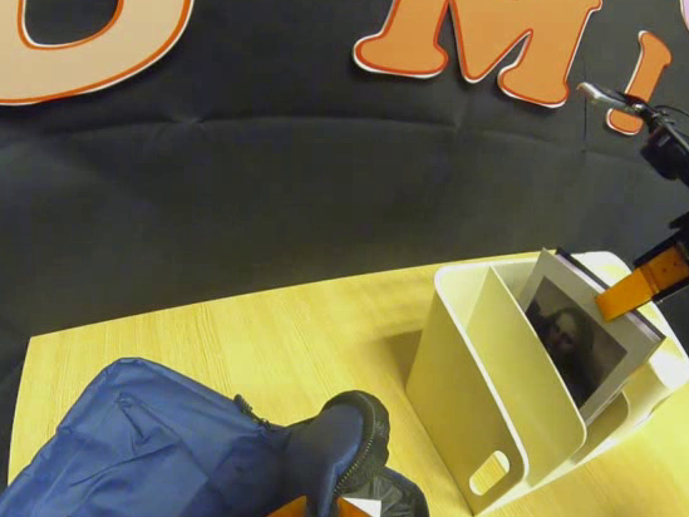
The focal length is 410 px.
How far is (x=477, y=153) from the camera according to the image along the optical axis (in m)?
0.58

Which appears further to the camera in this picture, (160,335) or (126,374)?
(160,335)

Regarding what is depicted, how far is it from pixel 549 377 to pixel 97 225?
1.794ft

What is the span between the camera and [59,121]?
32.1 centimetres

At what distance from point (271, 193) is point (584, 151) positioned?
58.6cm

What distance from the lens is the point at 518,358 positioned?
0.40 m

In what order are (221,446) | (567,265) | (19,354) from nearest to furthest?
(221,446)
(567,265)
(19,354)

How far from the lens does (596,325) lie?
1.105 ft

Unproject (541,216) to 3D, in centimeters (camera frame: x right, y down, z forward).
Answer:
(40.2, -11.6, 75.6)

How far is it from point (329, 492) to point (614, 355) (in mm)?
328

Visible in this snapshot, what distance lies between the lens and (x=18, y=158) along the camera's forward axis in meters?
0.32

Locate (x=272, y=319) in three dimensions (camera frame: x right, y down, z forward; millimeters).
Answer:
(-106, 101, 583)

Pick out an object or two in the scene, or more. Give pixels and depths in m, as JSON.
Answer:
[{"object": "blue schoolbag", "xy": [112, 485], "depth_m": 0.240}, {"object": "white bookshelf", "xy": [488, 384], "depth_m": 0.326}]

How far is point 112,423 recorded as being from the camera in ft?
0.96

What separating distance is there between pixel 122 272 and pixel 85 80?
30.2 centimetres

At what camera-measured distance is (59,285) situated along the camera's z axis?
1.474ft

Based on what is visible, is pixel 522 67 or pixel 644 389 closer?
pixel 644 389

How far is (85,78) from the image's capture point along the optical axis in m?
0.30
